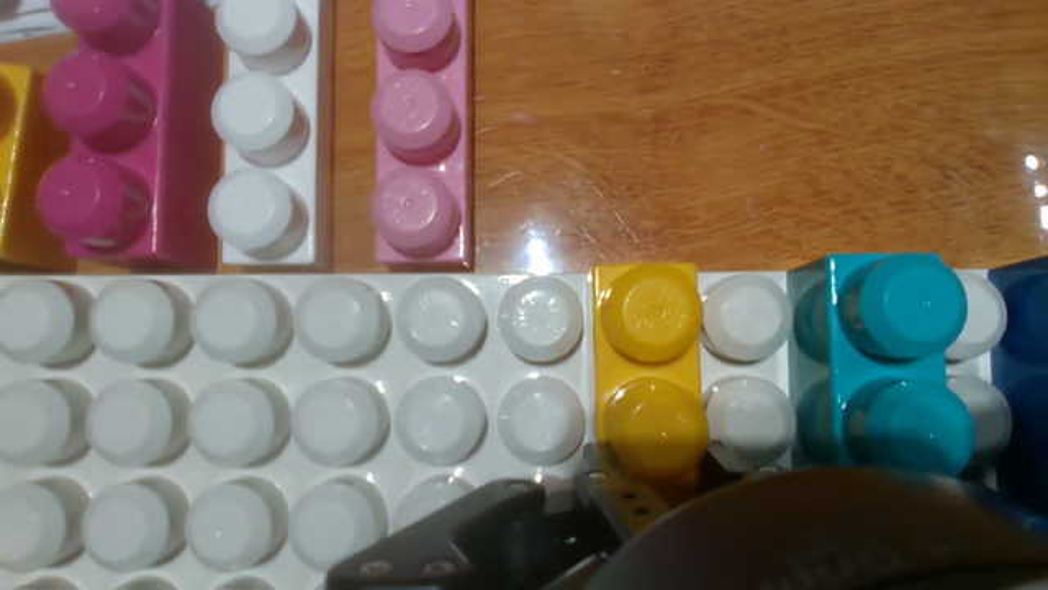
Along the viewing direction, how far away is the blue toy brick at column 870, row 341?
19.3 centimetres
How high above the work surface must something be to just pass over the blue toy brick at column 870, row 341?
7.6 centimetres
